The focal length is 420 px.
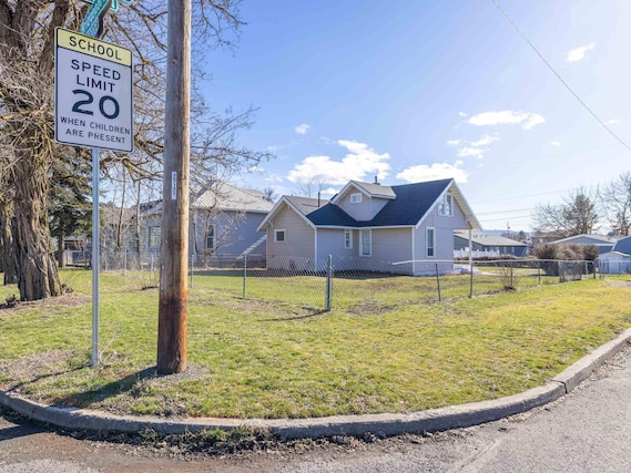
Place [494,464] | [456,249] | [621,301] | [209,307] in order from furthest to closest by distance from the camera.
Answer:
[456,249] → [621,301] → [209,307] → [494,464]

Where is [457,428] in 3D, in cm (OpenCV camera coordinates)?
(131, 177, 389)

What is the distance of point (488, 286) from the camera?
1601cm

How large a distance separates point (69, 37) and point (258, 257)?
88.2 ft

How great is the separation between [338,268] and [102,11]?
1970cm

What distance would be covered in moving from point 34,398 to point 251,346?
8.76 feet

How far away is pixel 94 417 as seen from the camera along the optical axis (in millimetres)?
3785

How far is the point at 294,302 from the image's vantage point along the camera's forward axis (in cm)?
1074

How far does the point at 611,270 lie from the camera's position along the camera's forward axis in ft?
91.3

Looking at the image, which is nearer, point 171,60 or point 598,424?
point 598,424

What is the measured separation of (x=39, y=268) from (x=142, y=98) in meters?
4.64

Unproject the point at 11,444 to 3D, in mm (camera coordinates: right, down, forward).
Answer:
(-2538, 1742, 3532)

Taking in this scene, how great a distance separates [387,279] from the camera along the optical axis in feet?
64.9

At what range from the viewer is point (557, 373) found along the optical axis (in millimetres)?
5226

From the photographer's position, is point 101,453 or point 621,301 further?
point 621,301

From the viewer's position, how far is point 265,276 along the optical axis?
891 inches

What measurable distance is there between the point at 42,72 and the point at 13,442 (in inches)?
294

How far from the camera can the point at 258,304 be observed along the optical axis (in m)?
10.5

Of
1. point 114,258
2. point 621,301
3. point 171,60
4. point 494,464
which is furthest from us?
point 114,258

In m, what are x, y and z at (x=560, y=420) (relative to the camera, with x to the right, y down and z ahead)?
(2.39, 1.80, 4.12)

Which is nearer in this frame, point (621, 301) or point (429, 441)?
point (429, 441)

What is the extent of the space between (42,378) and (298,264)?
1951cm

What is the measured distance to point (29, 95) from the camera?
7644mm
